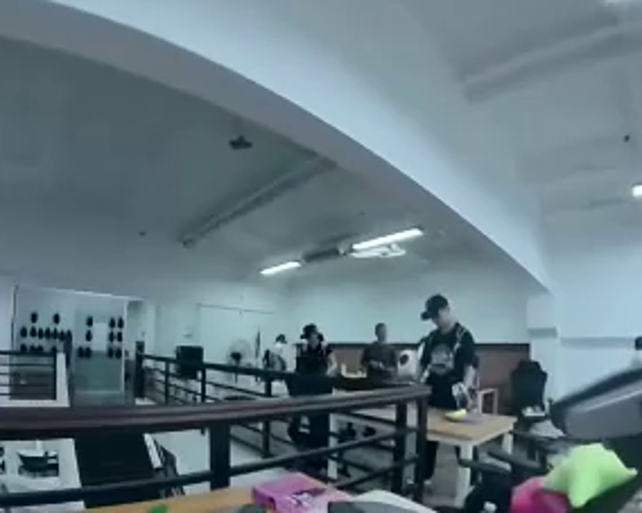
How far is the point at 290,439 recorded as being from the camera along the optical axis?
2.637m

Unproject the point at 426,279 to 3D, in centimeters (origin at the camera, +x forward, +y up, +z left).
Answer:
(555.3, -33.7, -172.7)

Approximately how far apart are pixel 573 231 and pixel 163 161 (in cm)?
535.9

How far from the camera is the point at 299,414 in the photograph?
1.169 meters

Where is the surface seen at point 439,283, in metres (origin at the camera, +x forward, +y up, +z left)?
(5.417, -0.395, -1.916)

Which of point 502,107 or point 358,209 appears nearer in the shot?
point 502,107

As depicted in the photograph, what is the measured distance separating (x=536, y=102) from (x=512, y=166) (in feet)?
2.899

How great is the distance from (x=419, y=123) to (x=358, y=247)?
316.8 centimetres

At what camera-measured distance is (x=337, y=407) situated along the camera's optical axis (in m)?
1.306

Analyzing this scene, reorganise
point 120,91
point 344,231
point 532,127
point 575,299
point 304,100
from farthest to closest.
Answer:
point 344,231, point 575,299, point 532,127, point 120,91, point 304,100

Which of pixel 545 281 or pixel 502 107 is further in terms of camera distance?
pixel 545 281

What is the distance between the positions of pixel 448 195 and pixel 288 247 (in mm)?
4083

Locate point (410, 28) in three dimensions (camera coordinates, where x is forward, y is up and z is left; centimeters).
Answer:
(237.6, 169.5, -65.8)

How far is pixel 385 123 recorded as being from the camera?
1863 millimetres

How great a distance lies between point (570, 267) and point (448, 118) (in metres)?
3.079

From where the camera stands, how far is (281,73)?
135.1 centimetres

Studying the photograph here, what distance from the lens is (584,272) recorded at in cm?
403.1

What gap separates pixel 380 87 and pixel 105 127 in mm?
2916

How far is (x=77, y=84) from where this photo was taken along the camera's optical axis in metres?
2.601

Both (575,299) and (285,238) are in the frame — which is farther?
(285,238)

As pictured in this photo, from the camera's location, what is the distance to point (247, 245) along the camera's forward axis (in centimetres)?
606.5

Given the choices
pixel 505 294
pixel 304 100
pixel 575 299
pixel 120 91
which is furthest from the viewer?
pixel 505 294

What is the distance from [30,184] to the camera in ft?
12.882
